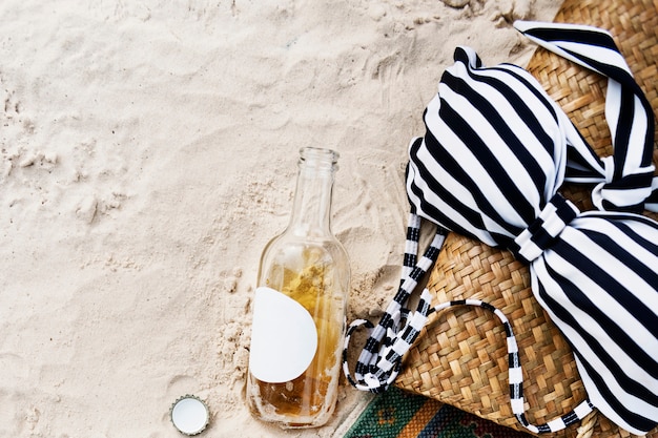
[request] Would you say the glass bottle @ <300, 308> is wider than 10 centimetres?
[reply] no
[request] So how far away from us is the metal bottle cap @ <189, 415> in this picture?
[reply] 74.1 centimetres
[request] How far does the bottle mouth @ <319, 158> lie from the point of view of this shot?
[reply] 68.9 centimetres
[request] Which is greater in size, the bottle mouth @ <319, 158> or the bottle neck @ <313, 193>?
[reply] the bottle neck
